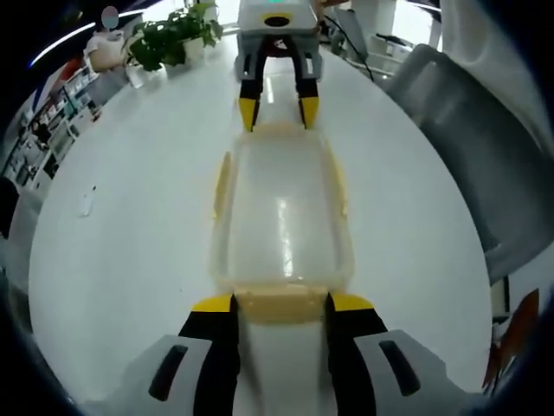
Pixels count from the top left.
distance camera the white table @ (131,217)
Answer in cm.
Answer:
16 cm
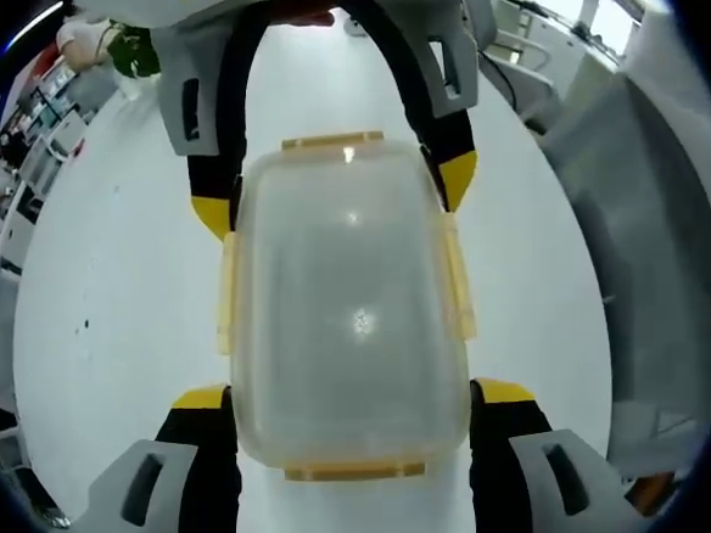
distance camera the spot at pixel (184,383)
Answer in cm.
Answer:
16 cm
